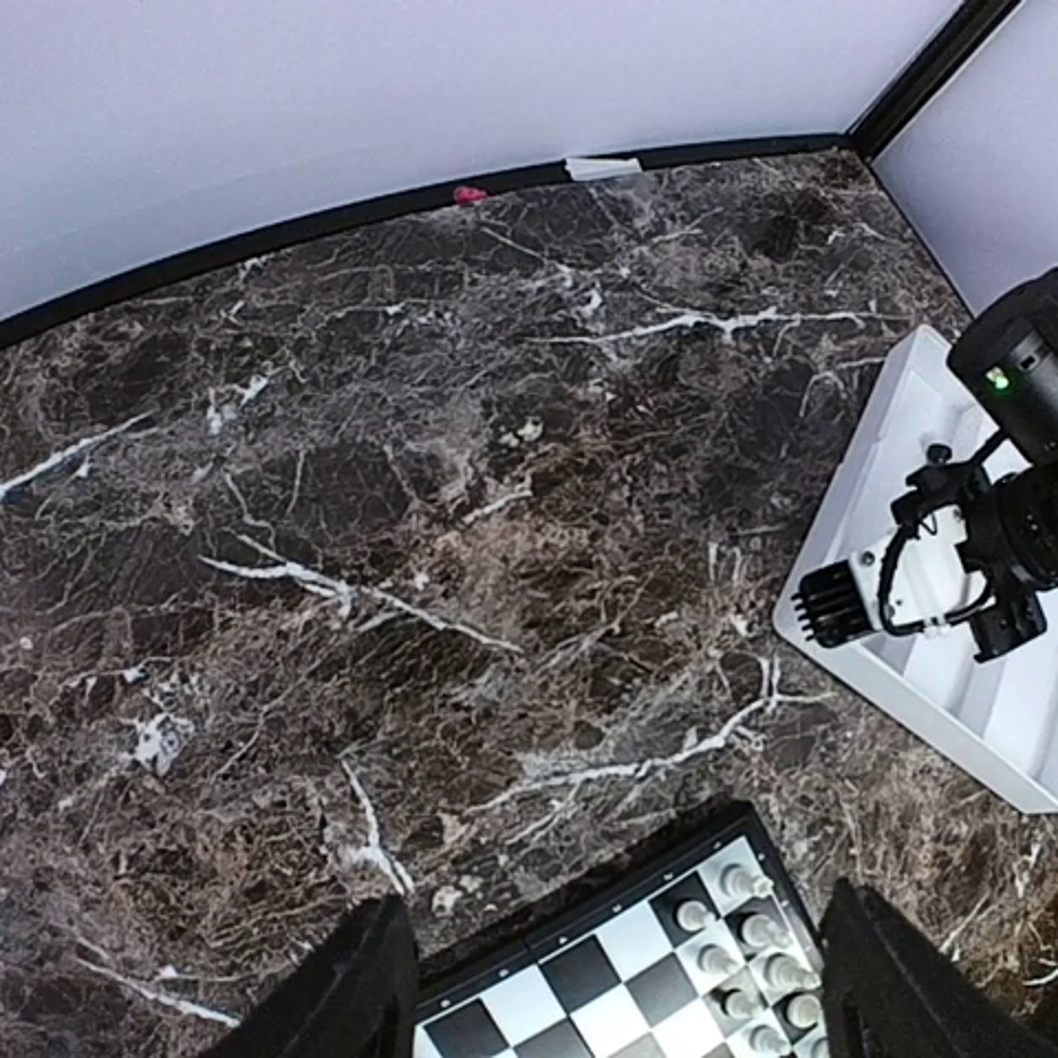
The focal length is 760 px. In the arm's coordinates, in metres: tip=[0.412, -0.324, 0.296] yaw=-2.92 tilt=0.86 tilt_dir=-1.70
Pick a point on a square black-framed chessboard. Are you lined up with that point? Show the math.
Square black-framed chessboard: pixel (693, 959)
Where the gripper would land if lowered straight down: (406, 844)
Offset right in the picture ≈ 0.143 m
Offset up in the picture ≈ -0.062 m
Picture right, in the arm's axes = (cos(yaw), sin(yaw)) = (cos(-2.92), sin(-2.92)) = (-0.976, -0.220)
Picture up, in the arm's axes = (-sin(yaw), cos(yaw)) = (0.220, -0.976)
Move = offset right * picture right + offset up * picture up = 0.143 * (-0.976, -0.220) + (-0.062) * (0.220, -0.976) = (-0.153, 0.029) m
Goal = tip + move = (0.412, -0.324) + (-0.153, 0.029) = (0.259, -0.295) m
Distance to move = sqrt((-0.153)^2 + 0.029^2) = 0.156 m
Lined up (within 0.02 m)? 0.156 >= 0.02, so no
